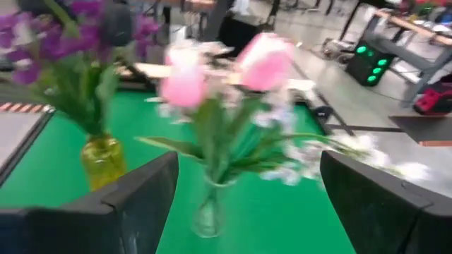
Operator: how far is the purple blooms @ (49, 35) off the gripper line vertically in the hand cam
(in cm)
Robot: 6.0 cm up
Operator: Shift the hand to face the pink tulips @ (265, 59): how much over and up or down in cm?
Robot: 2.1 cm to the right and 4.1 cm up
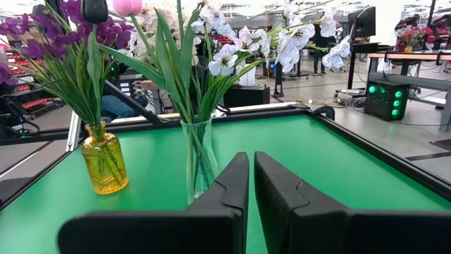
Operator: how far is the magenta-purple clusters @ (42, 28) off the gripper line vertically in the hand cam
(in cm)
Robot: 7.2 cm up
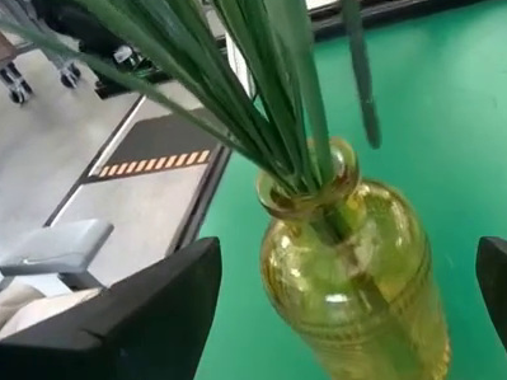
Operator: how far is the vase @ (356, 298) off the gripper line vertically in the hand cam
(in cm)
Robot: 2.5 cm down
